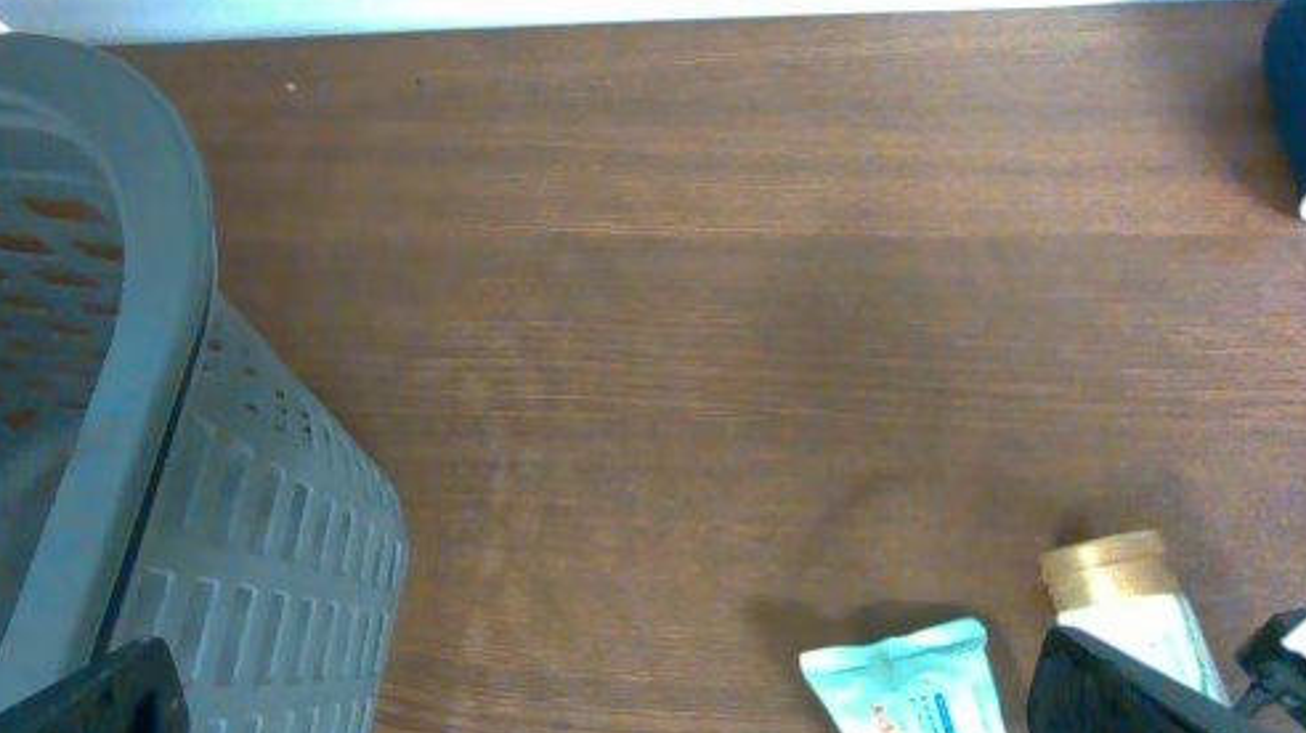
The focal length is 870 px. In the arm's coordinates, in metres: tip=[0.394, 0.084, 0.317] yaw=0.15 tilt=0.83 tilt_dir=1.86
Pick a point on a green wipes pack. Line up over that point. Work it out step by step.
Green wipes pack: pixel (903, 689)
Going straight down, the gripper lands at: (710, 700)
Offset right in the picture ≈ 0.083 m
Offset up in the picture ≈ 0.005 m
Picture right, in the arm's axes = (cos(yaw), sin(yaw)) = (cos(0.15), sin(0.15)) = (0.989, 0.149)
Picture up, in the arm's axes = (-sin(yaw), cos(yaw)) = (-0.149, 0.989)
Move = offset right * picture right + offset up * picture up = 0.083 * (0.989, 0.149) + 0.005 * (-0.149, 0.989) = (0.081, 0.017) m
Goal = tip + move = (0.394, 0.084) + (0.081, 0.017) = (0.475, 0.101) m
Length of the move = sqrt(0.081^2 + 0.017^2) = 0.083 m
Already lined up (within 0.02 m)? 0.083 >= 0.02, so no
